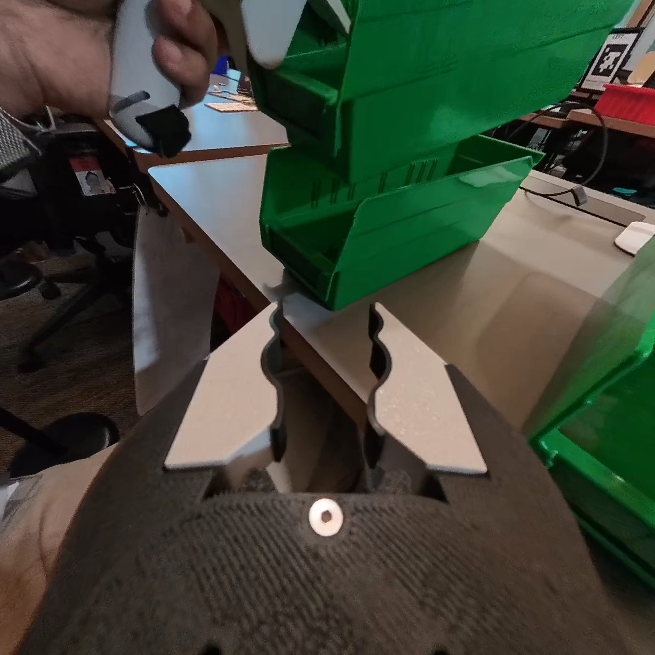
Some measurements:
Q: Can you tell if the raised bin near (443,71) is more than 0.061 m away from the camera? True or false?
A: true
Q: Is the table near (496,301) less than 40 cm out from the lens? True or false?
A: true
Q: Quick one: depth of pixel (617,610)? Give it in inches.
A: Somewhere near 4.9 in.
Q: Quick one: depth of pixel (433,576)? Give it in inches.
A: Around 1.7 in.
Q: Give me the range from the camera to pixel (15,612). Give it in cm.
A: Estimated at 15.5 cm.
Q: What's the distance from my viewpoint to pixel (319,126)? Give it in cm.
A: 15.5 cm, roughly.
